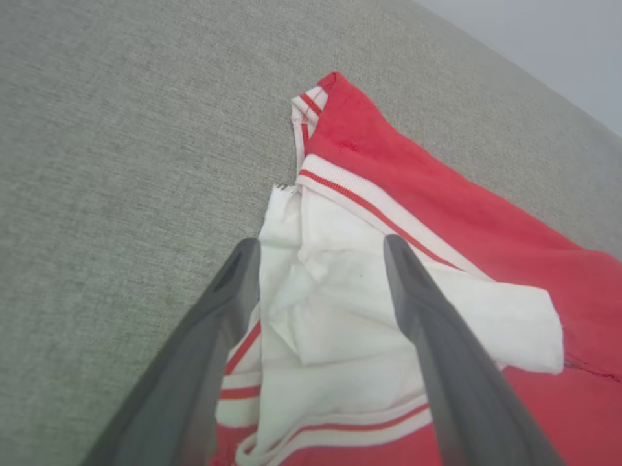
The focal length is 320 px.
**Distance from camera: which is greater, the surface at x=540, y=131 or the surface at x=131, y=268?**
The surface at x=540, y=131.

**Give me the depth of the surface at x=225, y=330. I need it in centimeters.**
7.7 centimetres.

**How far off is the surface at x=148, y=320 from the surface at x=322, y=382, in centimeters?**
7.2 centimetres.

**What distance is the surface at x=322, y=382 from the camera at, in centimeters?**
12.9 centimetres.

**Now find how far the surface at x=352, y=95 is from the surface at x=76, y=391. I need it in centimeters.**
19.6 centimetres.

